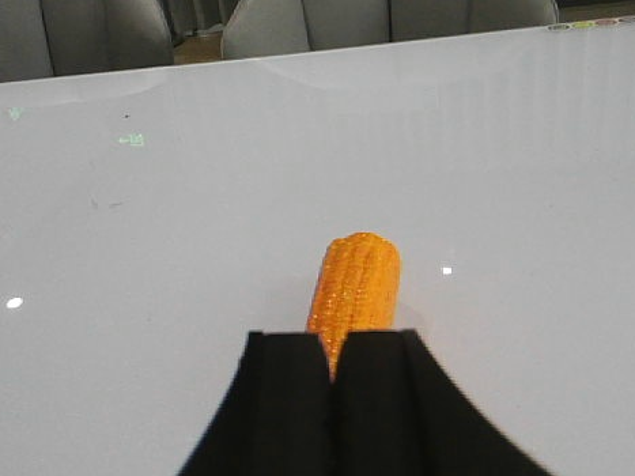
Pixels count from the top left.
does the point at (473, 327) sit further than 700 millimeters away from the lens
Nope
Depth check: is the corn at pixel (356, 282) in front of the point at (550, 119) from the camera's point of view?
Yep
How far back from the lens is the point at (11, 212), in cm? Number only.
58.0
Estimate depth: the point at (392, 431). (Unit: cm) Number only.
9.4
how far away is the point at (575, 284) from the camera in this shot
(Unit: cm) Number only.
39.7
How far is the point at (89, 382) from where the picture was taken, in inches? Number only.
15.0
